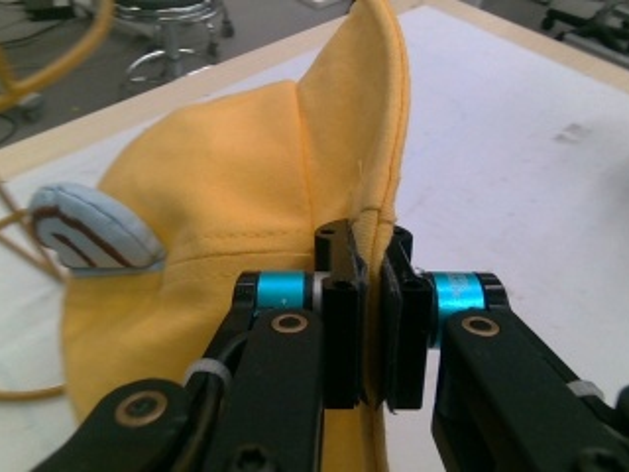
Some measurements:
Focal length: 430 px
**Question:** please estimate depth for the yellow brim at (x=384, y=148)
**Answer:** Approx. 11.0 cm.

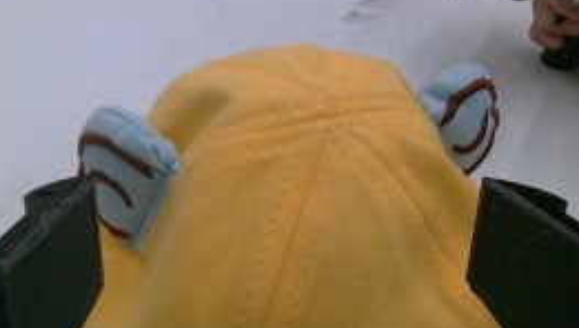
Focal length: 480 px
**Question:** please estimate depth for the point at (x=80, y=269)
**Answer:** Approx. 8.4 cm.

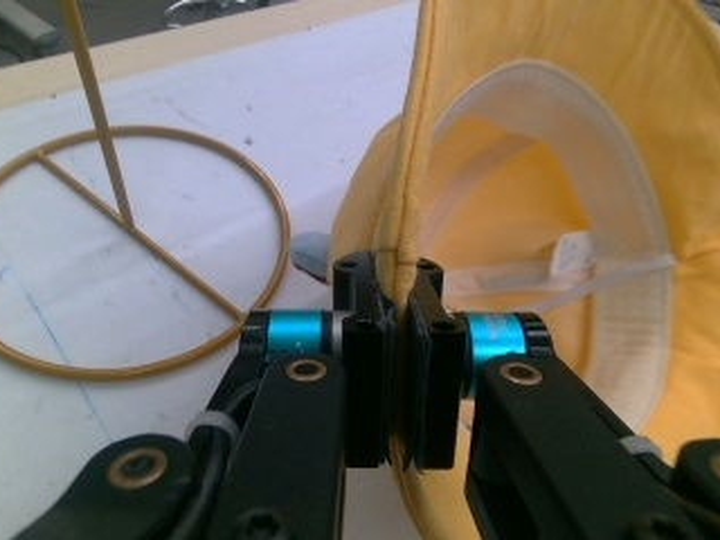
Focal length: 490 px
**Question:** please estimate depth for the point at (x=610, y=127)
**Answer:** Approx. 20.8 cm.

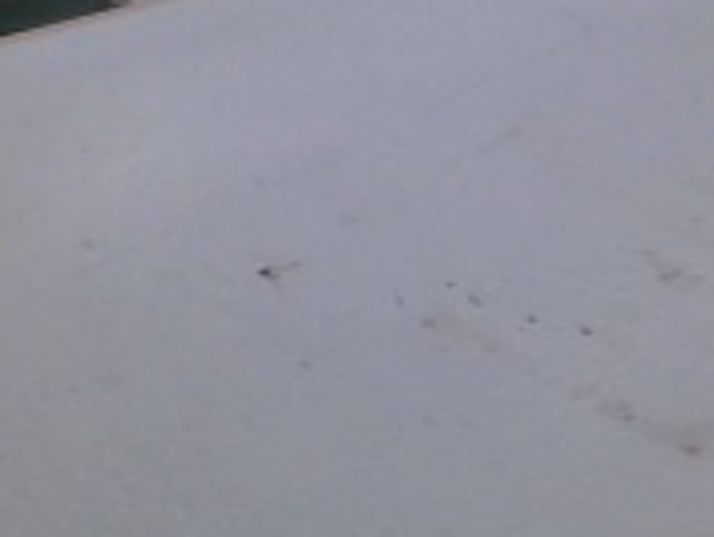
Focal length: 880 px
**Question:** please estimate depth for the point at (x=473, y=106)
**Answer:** Approx. 36.9 cm.

